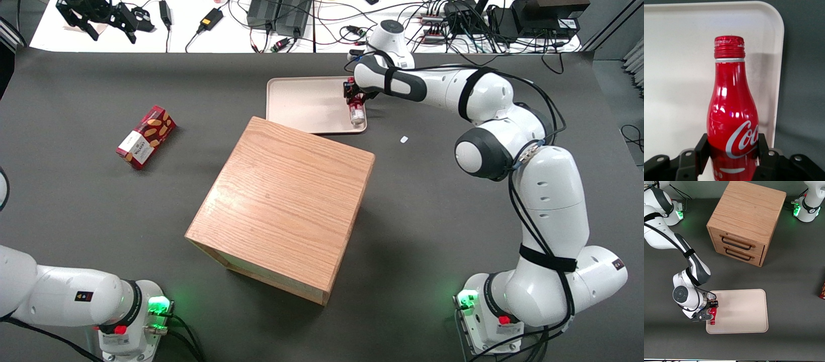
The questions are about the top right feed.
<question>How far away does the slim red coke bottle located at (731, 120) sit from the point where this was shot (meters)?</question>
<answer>0.12 meters</answer>
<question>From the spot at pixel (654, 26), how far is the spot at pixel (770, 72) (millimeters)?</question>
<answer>184 millimeters</answer>
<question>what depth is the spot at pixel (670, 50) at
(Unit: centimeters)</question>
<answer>22 centimeters</answer>
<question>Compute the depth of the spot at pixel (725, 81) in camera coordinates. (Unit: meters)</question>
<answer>0.13 meters</answer>
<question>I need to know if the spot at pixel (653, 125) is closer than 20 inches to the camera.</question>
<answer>Yes</answer>
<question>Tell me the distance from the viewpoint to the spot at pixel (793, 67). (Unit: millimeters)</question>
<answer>181 millimeters</answer>
